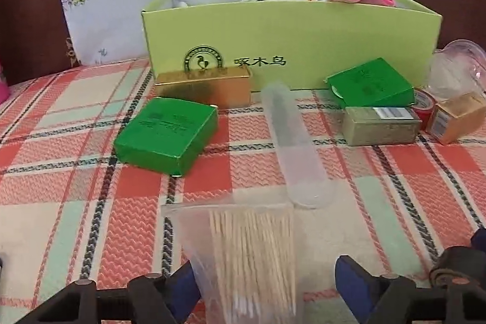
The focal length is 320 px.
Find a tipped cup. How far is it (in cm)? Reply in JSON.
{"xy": [463, 69], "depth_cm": 26.1}
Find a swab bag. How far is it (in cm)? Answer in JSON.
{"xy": [252, 271], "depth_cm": 13.4}
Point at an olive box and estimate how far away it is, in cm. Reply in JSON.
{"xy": [381, 125], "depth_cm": 22.7}
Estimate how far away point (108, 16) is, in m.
0.34
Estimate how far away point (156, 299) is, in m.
0.08
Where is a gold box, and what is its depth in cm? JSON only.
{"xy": [205, 86], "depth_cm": 25.4}
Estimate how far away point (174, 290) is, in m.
0.11
